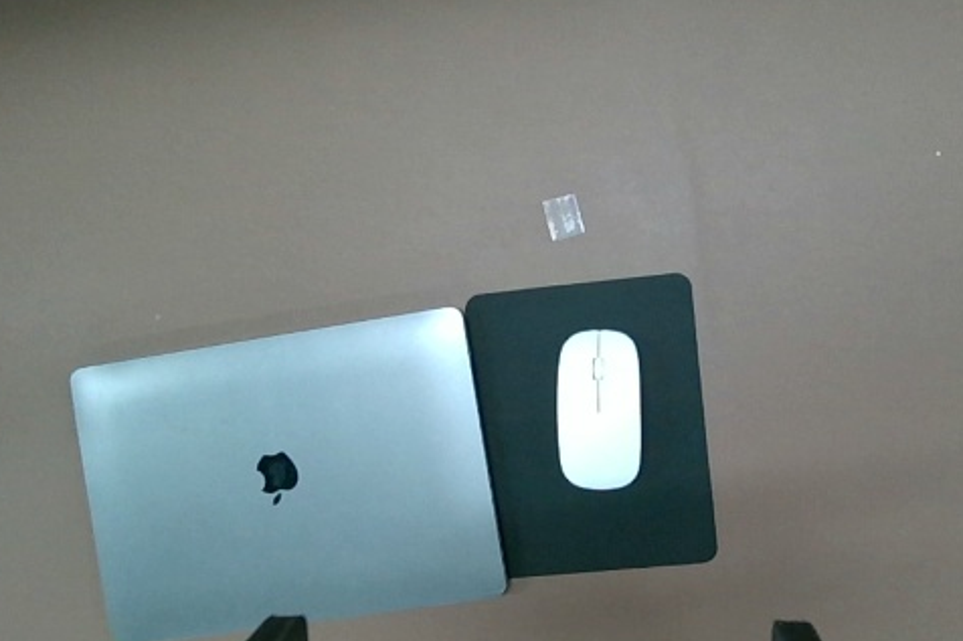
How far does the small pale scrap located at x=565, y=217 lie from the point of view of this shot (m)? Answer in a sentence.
The small pale scrap located at x=565, y=217 appears at a camera distance of 0.556 metres.

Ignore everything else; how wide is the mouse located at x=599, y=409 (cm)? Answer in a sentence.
Measured across, the mouse located at x=599, y=409 comes to 5.9 centimetres.

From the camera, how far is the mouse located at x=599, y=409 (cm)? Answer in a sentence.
Relative to the camera, the mouse located at x=599, y=409 sits at a depth of 55.5 centimetres.

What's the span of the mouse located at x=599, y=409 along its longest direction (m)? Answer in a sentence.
The longest side of the mouse located at x=599, y=409 is approximately 0.114 metres.

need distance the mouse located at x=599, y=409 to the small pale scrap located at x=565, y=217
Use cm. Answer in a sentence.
From the mouse located at x=599, y=409 to the small pale scrap located at x=565, y=217 it is 13.8 centimetres.

